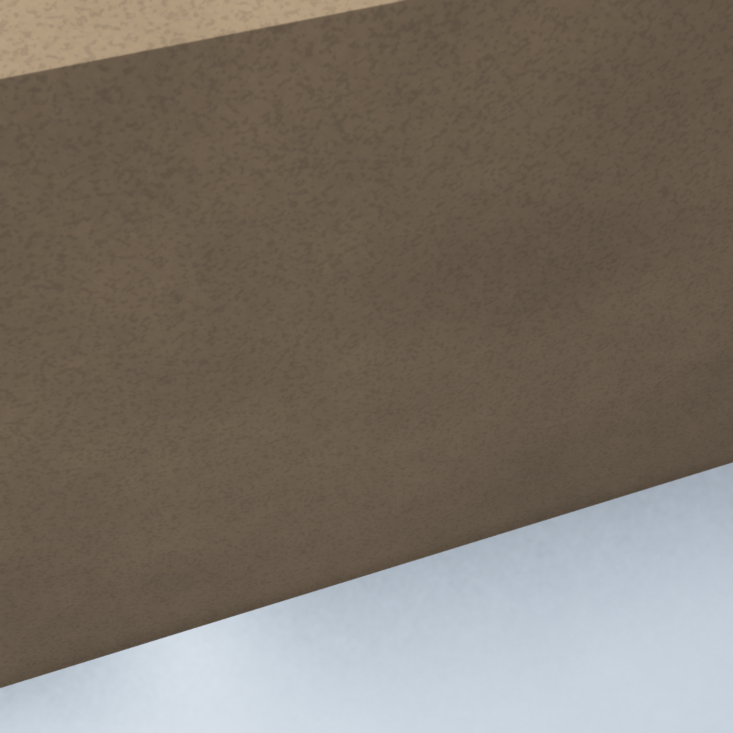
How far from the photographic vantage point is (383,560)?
252mm

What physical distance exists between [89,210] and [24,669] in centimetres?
14.7

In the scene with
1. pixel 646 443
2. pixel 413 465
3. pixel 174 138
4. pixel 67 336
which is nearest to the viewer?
pixel 174 138

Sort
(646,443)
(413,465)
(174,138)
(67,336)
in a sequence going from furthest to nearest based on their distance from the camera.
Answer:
1. (646,443)
2. (413,465)
3. (67,336)
4. (174,138)

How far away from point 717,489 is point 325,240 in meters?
0.17

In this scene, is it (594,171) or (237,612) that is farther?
(237,612)

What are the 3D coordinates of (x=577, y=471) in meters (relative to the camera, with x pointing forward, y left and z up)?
(0.245, -0.049, -0.024)

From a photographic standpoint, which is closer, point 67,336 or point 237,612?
point 67,336

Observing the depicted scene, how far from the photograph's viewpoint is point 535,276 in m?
0.17

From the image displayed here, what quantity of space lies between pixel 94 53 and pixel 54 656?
165 millimetres

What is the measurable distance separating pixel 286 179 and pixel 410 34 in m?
0.02

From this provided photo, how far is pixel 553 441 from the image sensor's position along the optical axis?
0.23 meters

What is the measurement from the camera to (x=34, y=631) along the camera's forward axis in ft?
0.72

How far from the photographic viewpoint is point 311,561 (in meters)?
0.24

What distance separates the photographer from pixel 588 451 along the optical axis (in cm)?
23.7

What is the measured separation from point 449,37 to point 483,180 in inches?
1.08

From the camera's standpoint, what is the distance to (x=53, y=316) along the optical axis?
0.14 m

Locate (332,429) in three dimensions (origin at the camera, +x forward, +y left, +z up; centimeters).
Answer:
(18.8, 0.6, -1.1)

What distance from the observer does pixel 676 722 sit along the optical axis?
0.24 m

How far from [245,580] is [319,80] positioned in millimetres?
142

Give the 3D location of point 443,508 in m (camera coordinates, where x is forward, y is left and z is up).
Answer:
(0.237, -0.017, -0.032)

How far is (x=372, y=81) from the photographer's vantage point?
12.1 centimetres
